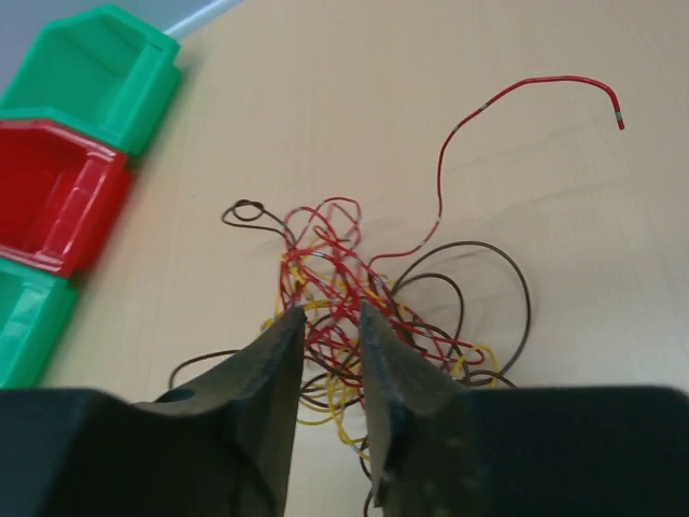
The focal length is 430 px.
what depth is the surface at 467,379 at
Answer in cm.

The depth is 19.3 centimeters.

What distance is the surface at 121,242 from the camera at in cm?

Looks like 38.0 centimeters.

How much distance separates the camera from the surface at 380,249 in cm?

Approximately 24.5 centimeters.

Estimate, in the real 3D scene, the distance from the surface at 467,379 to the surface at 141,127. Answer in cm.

My estimate is 36.5 centimeters.

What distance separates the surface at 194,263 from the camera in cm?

Looks like 32.1 centimeters.

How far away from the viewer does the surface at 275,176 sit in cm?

Roughly 31.0 centimeters from the viewpoint.

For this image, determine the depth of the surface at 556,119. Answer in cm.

About 22.0 centimeters.

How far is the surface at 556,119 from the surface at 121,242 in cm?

I get 35.5 centimeters.

